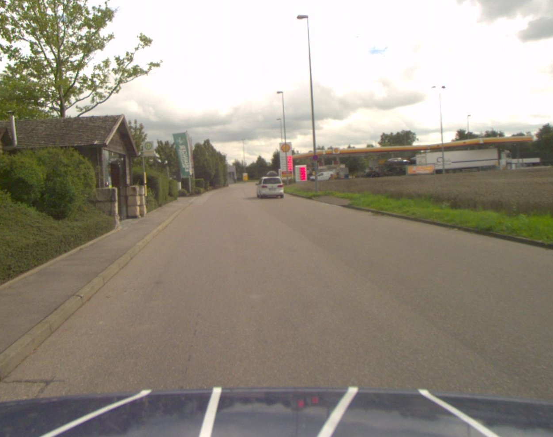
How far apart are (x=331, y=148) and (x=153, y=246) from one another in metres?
68.5

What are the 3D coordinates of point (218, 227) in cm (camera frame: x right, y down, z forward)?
(-203, 30, 1342)

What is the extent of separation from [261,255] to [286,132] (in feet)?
145

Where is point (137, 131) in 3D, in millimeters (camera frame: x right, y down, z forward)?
(-13424, -8251, 36323)

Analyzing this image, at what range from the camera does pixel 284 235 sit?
11495 millimetres

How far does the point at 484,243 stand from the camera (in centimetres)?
969

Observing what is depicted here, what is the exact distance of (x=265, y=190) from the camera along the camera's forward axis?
28589 mm

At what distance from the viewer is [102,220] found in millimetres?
10473

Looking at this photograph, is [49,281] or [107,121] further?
[107,121]

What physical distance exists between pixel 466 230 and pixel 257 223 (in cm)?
648

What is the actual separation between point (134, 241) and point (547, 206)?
413 inches

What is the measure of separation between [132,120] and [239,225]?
27.4 meters

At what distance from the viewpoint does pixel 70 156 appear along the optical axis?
9038 mm

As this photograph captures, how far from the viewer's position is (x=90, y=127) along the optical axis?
12519mm

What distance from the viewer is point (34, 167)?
7.70m

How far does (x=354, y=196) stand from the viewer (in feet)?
73.1

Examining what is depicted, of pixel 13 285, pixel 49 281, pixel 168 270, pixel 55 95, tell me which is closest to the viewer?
pixel 13 285

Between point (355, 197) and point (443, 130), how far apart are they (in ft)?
135

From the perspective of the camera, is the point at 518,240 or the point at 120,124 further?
the point at 120,124

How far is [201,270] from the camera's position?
7.54 metres

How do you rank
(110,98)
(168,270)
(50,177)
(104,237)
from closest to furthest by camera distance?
1. (168,270)
2. (50,177)
3. (104,237)
4. (110,98)

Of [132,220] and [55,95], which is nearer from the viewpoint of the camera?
[132,220]

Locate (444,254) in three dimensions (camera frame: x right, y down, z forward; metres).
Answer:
(3.21, 0.68, 8.60)
